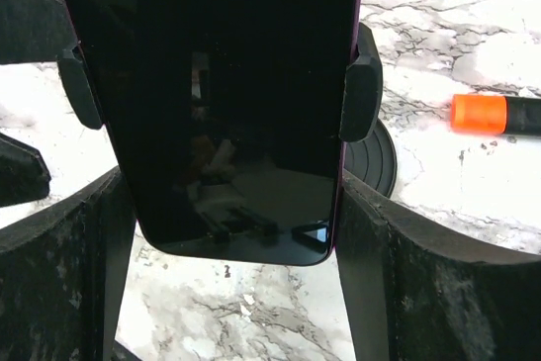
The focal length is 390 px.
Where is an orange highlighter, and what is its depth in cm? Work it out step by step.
Pixel: (476, 114)
Edge pixels: (505, 133), (507, 96)
Size in the image = sqrt((507 - 505)^2 + (133 - 96)^2) = 37 px
Real size ≈ 2.6 cm
Depth = focal length * real size / size in the image = 390 * 2.6 / 37 = 27.4 cm
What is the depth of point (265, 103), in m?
0.102
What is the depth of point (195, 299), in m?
0.304
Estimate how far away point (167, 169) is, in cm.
12.1
